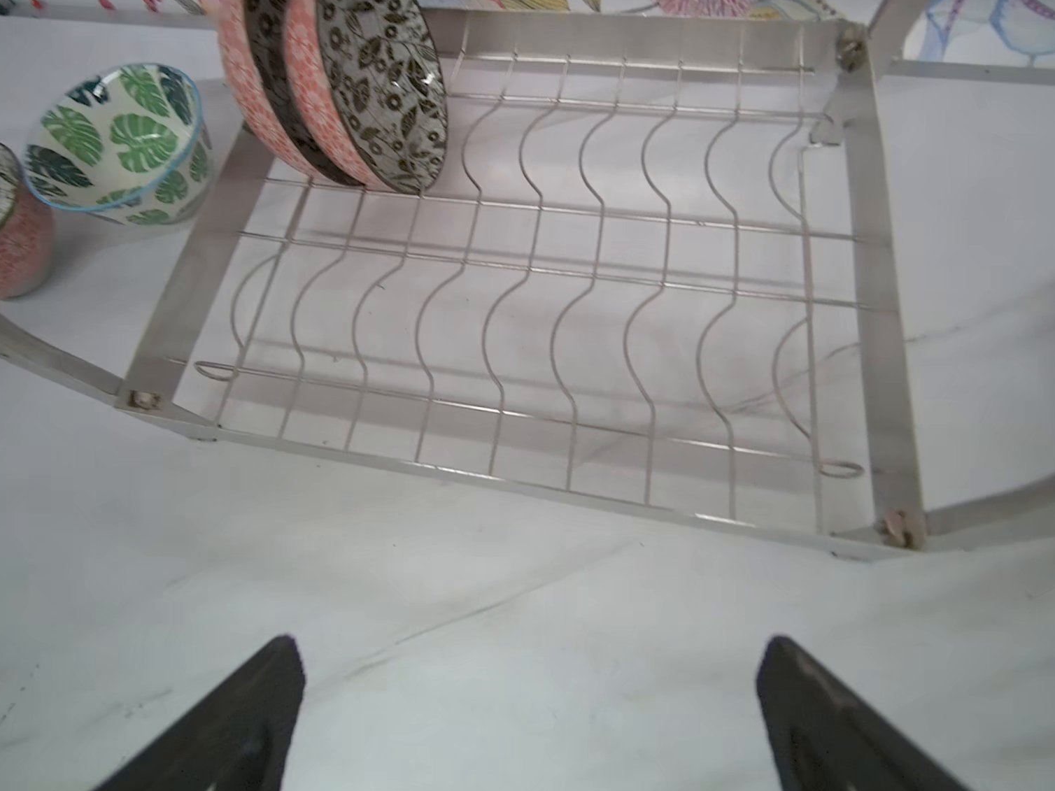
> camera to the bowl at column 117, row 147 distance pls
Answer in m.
0.354
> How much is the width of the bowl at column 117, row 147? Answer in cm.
12.5
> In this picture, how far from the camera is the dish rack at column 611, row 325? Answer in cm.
28.5
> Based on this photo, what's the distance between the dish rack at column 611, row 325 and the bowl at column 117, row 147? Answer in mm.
392
